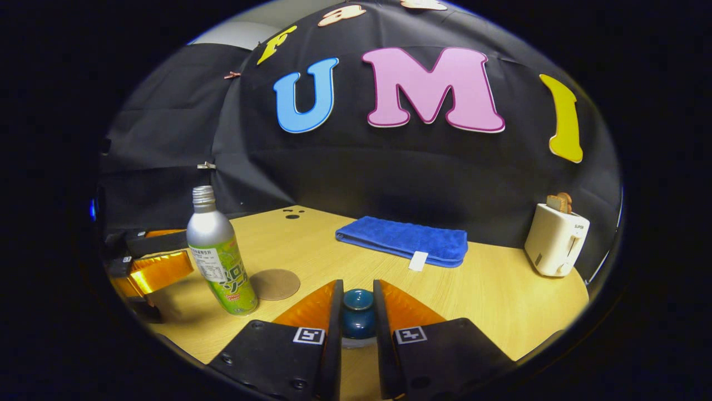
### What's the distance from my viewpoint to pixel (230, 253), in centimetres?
15.9 cm

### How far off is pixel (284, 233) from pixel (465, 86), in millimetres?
694 mm

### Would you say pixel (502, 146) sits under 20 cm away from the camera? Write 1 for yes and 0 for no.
0

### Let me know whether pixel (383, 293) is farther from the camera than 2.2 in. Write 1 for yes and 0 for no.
1

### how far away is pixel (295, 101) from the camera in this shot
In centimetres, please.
57.9 cm

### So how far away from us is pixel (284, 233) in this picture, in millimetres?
499 mm

